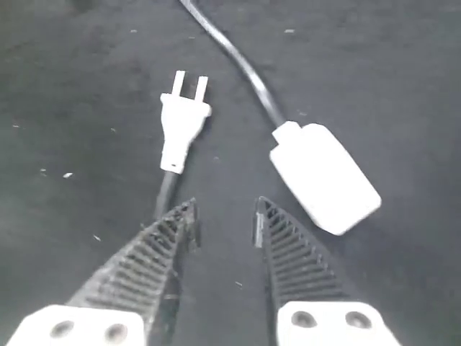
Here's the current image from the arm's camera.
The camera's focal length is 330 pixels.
### Judging by the image, how wide do you think the outlet socket is?
a: 3.2 centimeters b: 5.6 centimeters c: 1.8 centimeters d: 9.8 centimeters
a

### how big is the outlet socket lengthwise
a: 5.9 centimeters b: 3.9 centimeters
a

### Depth reading at the outlet socket?
a: 8.4 centimeters b: 15.3 centimeters c: 4.6 centimeters
b

